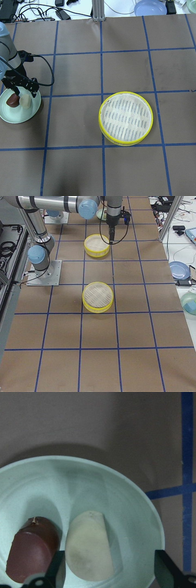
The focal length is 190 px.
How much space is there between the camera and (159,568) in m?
0.143

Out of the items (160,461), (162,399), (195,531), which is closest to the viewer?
(162,399)

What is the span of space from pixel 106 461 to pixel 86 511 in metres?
0.055

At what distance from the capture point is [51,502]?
0.188 metres

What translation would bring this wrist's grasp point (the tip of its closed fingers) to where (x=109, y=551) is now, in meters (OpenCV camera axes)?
(0.001, -0.002, 0.014)

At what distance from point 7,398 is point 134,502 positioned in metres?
0.142

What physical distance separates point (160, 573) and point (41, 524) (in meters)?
0.110

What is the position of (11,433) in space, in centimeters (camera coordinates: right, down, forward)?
(-7.6, -5.0, 16.4)

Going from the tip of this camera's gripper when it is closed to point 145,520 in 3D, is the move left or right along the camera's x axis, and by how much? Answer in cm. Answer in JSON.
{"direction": "right", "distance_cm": 3.7}

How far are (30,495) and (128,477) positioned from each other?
0.317 ft

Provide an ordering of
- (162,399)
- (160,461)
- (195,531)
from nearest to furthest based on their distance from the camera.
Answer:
(162,399) < (160,461) < (195,531)

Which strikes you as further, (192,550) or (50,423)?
(192,550)

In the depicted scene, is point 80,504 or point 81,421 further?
point 80,504

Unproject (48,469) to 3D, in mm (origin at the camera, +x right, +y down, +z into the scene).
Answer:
(-44, -18, 168)

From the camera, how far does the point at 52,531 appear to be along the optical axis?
7.14 inches

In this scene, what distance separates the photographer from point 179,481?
7.38 inches

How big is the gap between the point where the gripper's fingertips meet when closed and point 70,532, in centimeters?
4.2

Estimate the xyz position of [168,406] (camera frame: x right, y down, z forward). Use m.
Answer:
(0.059, -0.071, 0.161)

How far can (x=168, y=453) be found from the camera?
0.176 m

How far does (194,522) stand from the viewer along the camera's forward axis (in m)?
0.206

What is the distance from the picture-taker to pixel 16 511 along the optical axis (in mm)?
189

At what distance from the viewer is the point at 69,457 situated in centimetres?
14.7

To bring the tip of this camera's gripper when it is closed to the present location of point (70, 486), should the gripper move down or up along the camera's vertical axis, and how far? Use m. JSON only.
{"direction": "up", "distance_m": 0.061}

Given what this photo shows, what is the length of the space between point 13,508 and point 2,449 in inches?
2.29

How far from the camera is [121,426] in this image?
16.5 cm

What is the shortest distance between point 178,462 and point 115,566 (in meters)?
0.134

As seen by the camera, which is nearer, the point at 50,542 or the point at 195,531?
the point at 50,542
